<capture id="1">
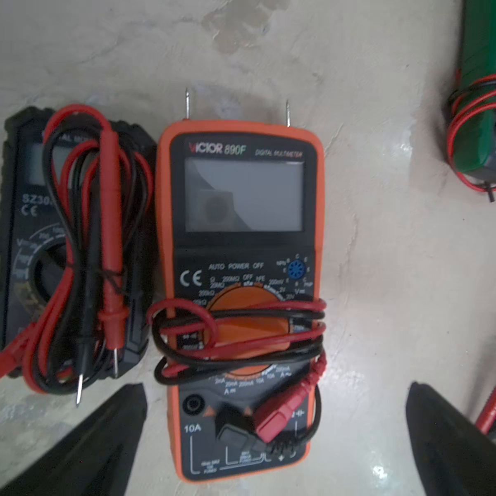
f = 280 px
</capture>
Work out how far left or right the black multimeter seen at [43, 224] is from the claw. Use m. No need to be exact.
0.11 metres left
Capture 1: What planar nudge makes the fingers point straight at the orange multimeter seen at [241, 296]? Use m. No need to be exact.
0.02 metres left, then 0.01 metres up
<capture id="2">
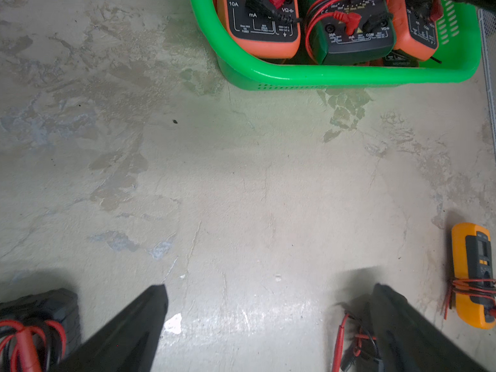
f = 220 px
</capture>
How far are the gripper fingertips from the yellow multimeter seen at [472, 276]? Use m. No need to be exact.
0.38 metres
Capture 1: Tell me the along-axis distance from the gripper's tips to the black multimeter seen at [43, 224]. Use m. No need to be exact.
0.05 metres
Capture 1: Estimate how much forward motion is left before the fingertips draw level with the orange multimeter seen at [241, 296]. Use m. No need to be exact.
0.04 metres
